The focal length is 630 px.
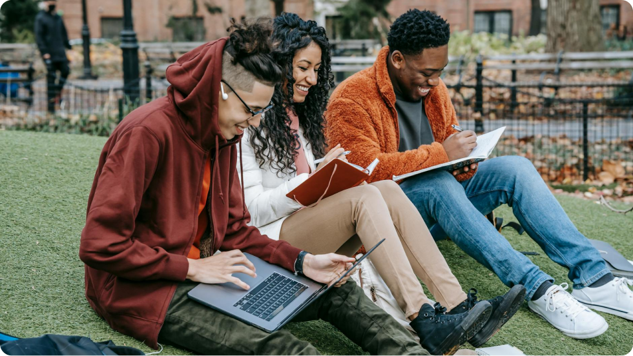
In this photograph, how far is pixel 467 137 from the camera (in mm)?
3559

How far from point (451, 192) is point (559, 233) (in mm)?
664

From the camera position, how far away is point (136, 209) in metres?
2.26

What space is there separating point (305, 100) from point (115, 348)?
170 cm

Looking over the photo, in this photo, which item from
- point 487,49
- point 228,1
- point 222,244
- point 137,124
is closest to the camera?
point 137,124

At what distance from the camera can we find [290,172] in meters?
3.25

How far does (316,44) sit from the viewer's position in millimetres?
3311

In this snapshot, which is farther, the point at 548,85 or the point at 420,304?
the point at 548,85

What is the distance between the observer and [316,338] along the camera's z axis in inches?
113

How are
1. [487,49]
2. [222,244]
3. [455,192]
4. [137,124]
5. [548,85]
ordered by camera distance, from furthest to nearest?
1. [487,49]
2. [548,85]
3. [455,192]
4. [222,244]
5. [137,124]

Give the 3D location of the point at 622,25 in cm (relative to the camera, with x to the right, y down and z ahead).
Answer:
(1058, -527, 2164)

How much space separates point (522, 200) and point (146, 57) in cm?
1411

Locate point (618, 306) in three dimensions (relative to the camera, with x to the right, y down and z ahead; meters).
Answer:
(1.62, 0.69, 3.36)

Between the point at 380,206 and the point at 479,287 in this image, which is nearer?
the point at 380,206

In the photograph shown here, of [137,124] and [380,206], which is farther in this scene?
[380,206]

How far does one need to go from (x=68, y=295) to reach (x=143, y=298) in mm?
706

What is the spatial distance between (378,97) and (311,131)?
527mm

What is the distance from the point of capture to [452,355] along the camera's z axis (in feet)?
8.68

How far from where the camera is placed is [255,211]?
10.0ft

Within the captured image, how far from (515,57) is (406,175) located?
421 inches

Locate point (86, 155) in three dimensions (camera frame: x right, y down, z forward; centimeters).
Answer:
(-179, -17, 488)

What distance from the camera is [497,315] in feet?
8.96

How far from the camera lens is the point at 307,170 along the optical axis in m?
3.34
